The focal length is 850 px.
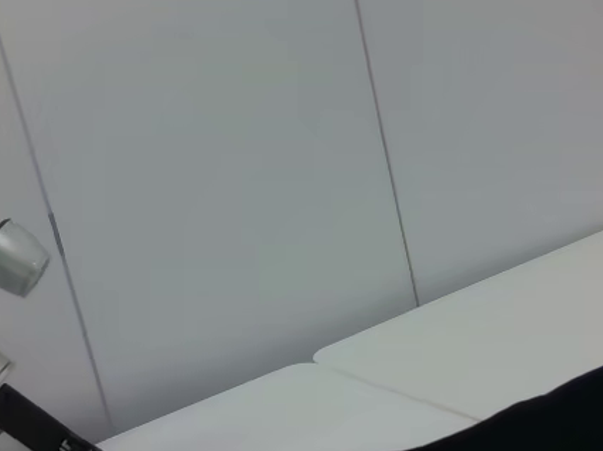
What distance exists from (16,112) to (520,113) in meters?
0.61

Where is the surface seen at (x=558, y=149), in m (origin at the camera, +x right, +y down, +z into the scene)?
(0.328, -0.098, 1.127)

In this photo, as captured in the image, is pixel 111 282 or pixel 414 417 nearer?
pixel 414 417

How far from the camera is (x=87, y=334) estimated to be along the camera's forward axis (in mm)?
887

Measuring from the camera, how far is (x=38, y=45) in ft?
2.74

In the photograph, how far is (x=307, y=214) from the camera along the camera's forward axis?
3.232 ft

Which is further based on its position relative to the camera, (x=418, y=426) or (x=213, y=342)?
(x=213, y=342)

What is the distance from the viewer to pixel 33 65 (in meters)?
0.83

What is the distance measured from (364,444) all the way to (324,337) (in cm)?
31.4

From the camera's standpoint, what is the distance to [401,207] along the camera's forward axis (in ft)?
3.41

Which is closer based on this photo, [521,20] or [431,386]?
[431,386]

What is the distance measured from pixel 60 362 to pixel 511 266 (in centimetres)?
57.8

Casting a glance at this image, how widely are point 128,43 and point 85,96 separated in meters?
0.07

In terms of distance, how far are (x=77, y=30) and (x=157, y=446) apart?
415 millimetres

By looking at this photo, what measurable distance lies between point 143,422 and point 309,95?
1.328ft

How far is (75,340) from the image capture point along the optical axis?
0.88 meters

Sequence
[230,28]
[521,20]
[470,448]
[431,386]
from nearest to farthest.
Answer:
[470,448], [431,386], [230,28], [521,20]

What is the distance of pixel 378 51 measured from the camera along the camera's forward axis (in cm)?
100.0

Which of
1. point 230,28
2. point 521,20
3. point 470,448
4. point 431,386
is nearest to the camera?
point 470,448

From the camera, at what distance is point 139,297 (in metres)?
0.91

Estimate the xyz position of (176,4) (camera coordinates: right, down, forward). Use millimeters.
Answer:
(-131, -230, 890)

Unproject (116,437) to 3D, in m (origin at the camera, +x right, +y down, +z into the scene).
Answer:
(-0.181, 0.209, 0.835)

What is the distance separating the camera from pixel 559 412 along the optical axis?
2.210 ft
